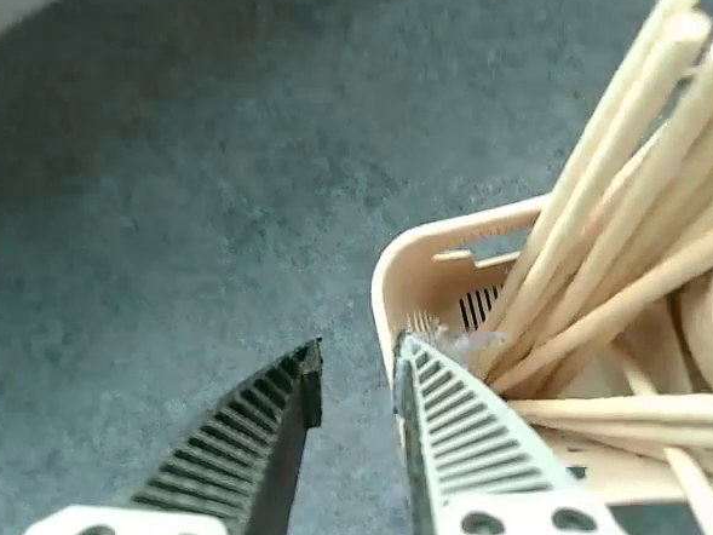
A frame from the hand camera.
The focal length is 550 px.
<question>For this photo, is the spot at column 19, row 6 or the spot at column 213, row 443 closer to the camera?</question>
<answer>The spot at column 213, row 443</answer>
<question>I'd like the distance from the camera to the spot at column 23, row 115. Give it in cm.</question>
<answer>Approx. 35.0 cm</answer>
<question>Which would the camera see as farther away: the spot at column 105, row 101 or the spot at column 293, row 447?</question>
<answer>The spot at column 105, row 101</answer>
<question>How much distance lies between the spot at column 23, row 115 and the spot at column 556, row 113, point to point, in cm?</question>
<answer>Approx. 32.2 cm</answer>
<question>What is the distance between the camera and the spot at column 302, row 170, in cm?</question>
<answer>Approx. 30.7 cm</answer>
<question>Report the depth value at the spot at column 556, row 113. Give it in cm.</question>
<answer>Approx. 27.9 cm</answer>
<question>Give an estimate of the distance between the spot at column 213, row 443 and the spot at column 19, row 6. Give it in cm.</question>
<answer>Approx. 37.8 cm</answer>
